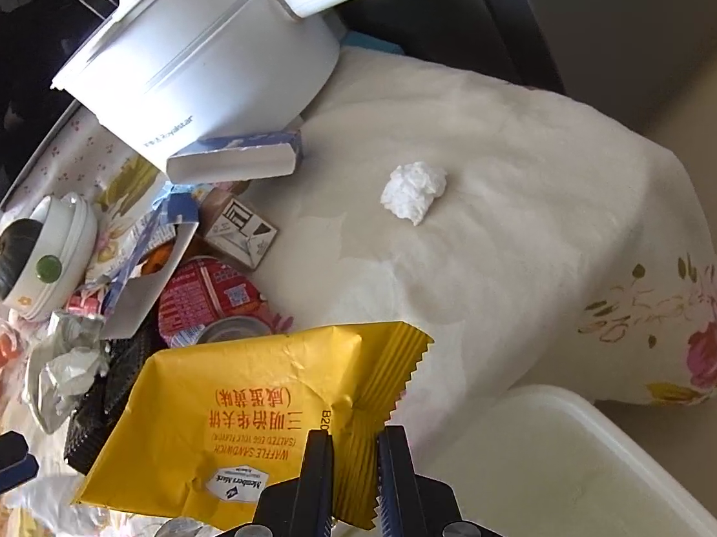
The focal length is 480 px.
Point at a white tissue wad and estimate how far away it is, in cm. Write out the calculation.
Location: (415, 185)
Endpoints: (399, 217), (427, 164)
Apparent size = √((427 - 399)² + (217 - 164)²) = 60 px
Actual size ≈ 3.3 cm
Distance = focal length · actual size / apparent size = 480 · 3.3 / 60 = 26.4 cm
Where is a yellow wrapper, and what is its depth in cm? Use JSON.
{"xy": [214, 424], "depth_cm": 13.3}
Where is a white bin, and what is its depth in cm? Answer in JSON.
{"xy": [544, 470], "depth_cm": 23.0}
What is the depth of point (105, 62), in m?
0.29
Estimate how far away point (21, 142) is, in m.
0.49
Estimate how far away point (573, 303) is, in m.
0.20
